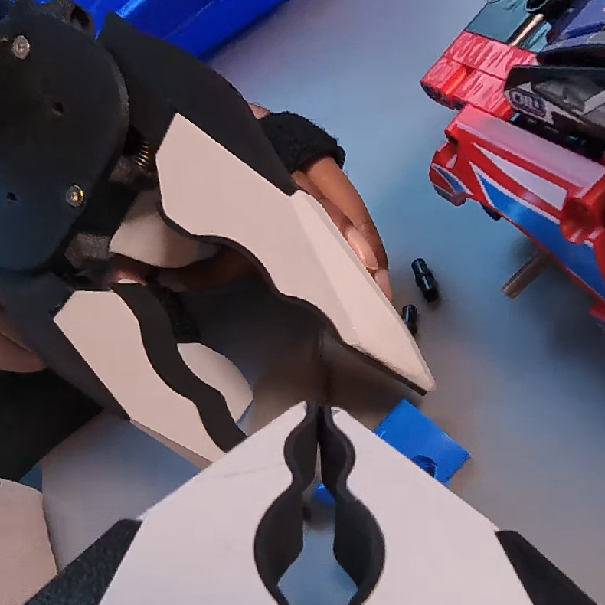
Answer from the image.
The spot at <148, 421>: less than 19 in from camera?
yes

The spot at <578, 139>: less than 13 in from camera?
yes

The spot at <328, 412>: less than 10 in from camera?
yes

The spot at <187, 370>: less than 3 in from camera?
no

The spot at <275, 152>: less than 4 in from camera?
no

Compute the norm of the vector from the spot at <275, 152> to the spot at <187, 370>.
About 71 mm.

